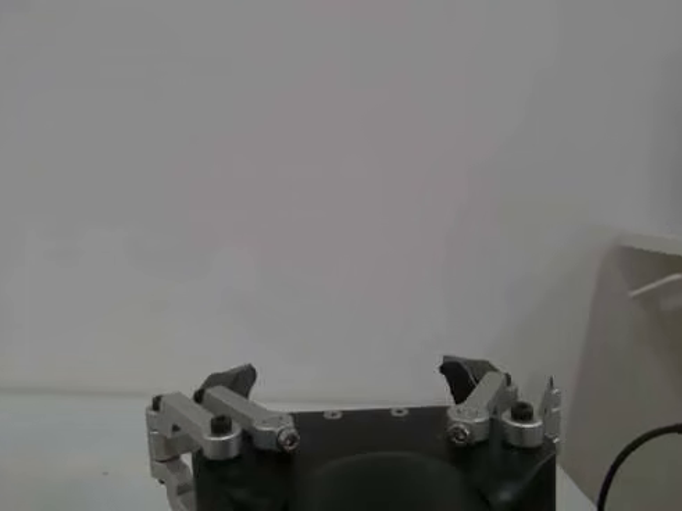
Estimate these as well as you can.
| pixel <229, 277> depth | 54 centimeters. |
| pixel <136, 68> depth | 49 centimeters. |
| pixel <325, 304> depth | 54 centimeters. |
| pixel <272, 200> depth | 52 centimeters. |
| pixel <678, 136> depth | 52 centimeters. |
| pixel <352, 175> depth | 52 centimeters. |
